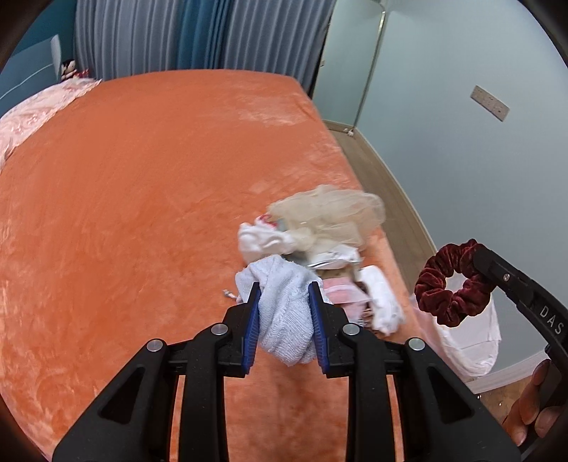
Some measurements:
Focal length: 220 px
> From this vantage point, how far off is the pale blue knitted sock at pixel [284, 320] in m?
0.097 meters.
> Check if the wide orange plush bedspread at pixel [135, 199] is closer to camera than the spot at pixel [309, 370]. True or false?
False.
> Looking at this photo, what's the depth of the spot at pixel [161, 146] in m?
0.430 meters.
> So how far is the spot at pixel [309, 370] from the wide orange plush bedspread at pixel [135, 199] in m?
0.380 meters.
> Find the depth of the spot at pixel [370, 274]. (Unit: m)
0.282 meters.
